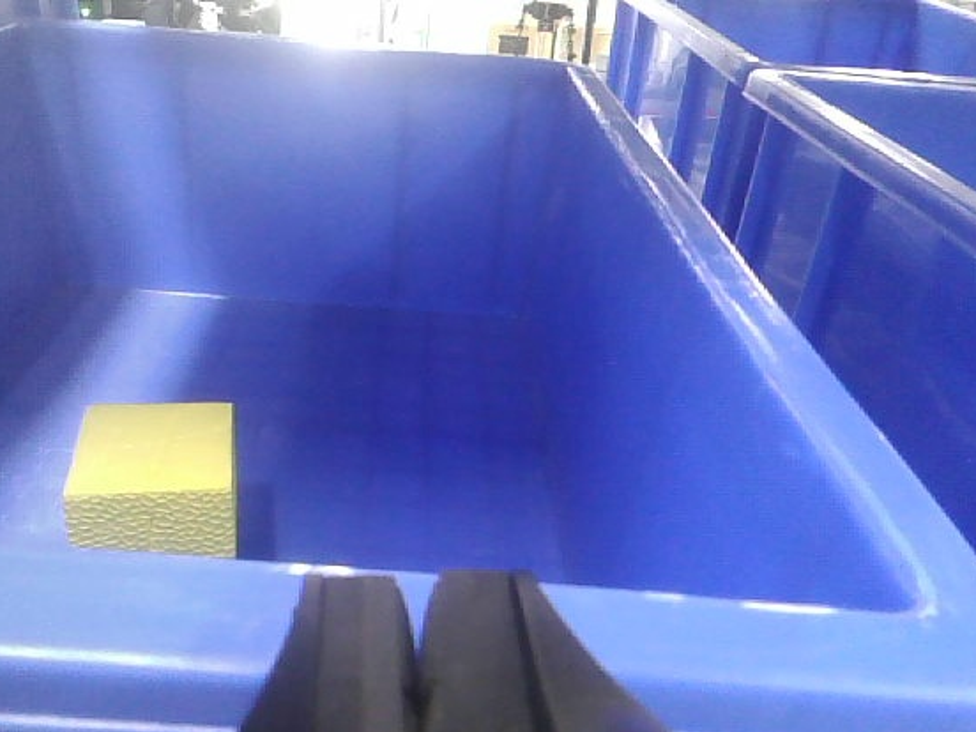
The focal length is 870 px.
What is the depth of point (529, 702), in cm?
8.4
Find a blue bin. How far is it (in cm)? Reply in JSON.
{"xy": [686, 612], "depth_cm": 15.6}
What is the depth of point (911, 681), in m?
0.145
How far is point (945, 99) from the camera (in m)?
0.588
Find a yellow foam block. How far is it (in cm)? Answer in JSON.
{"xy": [154, 478], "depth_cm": 31.3}
